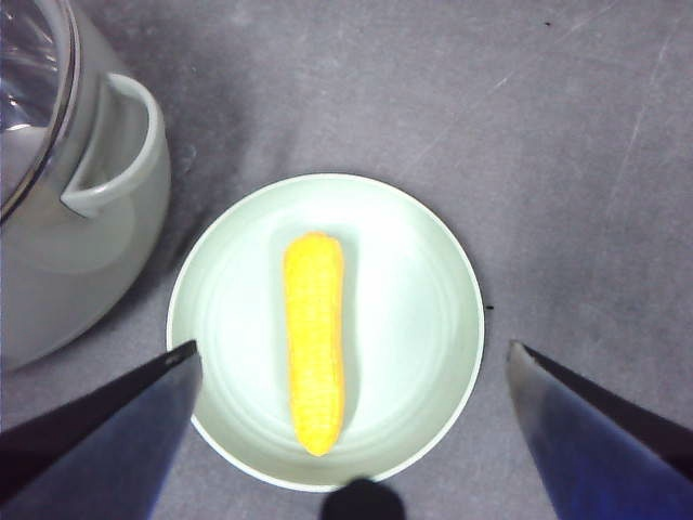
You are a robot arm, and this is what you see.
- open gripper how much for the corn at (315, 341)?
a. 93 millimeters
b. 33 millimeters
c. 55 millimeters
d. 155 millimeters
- b. 33 millimeters
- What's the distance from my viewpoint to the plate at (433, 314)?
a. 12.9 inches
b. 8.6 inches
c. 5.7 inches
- a. 12.9 inches
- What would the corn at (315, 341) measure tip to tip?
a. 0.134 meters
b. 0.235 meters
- a. 0.134 meters
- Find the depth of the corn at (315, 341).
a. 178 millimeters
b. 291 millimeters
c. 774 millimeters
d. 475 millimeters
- b. 291 millimeters
